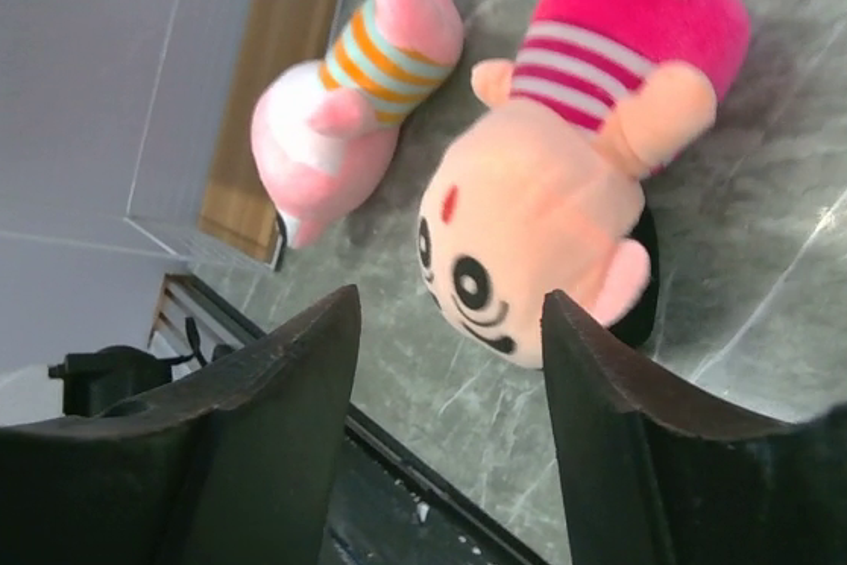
To get to the toy in this view, which way must the striped shirt at pixel (x=398, y=78) slide, left or right?
Answer: right
Does the toy have to move farther from or closer to the camera to get to the striped shirt at pixel (x=398, y=78)?
Answer: farther
